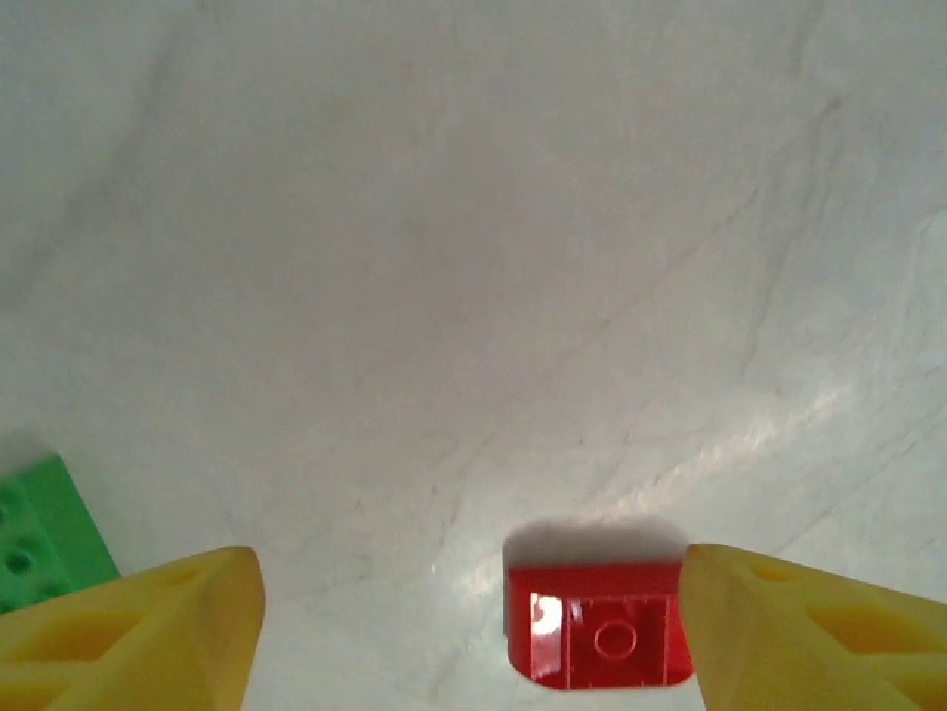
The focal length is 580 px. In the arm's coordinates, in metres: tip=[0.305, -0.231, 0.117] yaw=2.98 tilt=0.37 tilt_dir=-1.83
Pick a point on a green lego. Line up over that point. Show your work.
Green lego: pixel (45, 533)
Spot straight below the gripper: (456, 441)
Offset right in the image ≈ -0.124 m
Offset up in the image ≈ -0.023 m
Image right, in the arm's axes = (cos(yaw), sin(yaw)) = (cos(2.98), sin(2.98)) = (-0.987, 0.161)
Image up, in the arm's axes = (-sin(yaw), cos(yaw)) = (-0.161, -0.987)
Move = offset right × image right + offset up × image up = -0.124 × (-0.987, 0.161) + (-0.023) × (-0.161, -0.987) = (0.126, 0.003) m
New position = tip + move = (0.305, -0.231) + (0.126, 0.003) = (0.431, -0.228) m
Length of the move = √(0.126² + 0.003²) = 0.126 m
Lined up already (within 0.02 m)? 0.126 ≥ 0.02, so no
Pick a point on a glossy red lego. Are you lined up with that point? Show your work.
Glossy red lego: pixel (600, 645)
Spot straight below the gripper: (456, 441)
Offset right in the image ≈ 0.042 m
Offset up in the image ≈ -0.060 m
Image right, in the arm's axes = (cos(yaw), sin(yaw)) = (cos(2.98), sin(2.98)) = (-0.987, 0.161)
Image up, in the arm's axes = (-sin(yaw), cos(yaw)) = (-0.161, -0.987)
Move = offset right × image right + offset up × image up = 0.042 × (-0.987, 0.161) + (-0.060) × (-0.161, -0.987) = (-0.032, 0.066) m
New position = tip + move = (0.305, -0.231) + (-0.032, 0.066) = (0.273, -0.165) m
Length of the move = √((-0.032)² + 0.066²) = 0.073 m
Lined up (within 0.02 m)? 0.073 ≥ 0.02, so no
